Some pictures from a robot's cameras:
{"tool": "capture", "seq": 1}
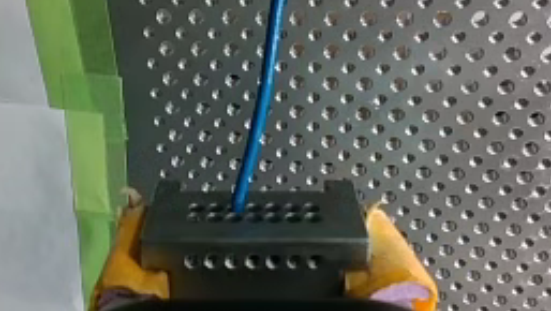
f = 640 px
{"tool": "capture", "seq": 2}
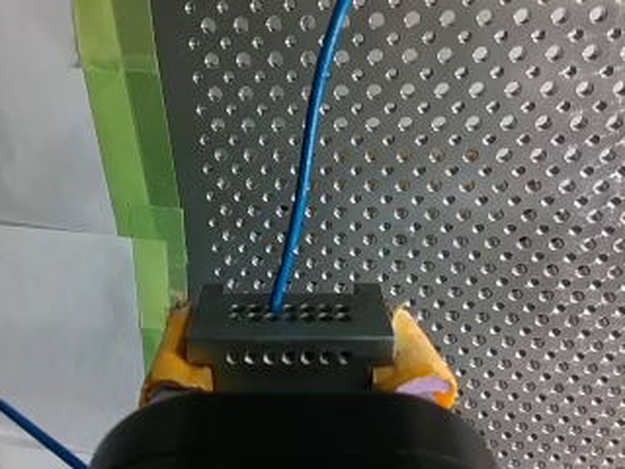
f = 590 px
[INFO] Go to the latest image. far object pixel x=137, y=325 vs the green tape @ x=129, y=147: Pixel x=137, y=325.
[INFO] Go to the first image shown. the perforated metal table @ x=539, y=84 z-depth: 38.5 cm.
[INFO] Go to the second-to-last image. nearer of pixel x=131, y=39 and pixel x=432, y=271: Pixel x=131, y=39.
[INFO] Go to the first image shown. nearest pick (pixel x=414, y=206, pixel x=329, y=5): Pixel x=329, y=5.
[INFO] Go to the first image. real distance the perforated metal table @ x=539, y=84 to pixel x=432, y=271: 14.7 cm.
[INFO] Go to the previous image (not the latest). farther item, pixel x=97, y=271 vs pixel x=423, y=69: Pixel x=97, y=271.
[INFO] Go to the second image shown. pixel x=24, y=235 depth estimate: 43.7 cm.
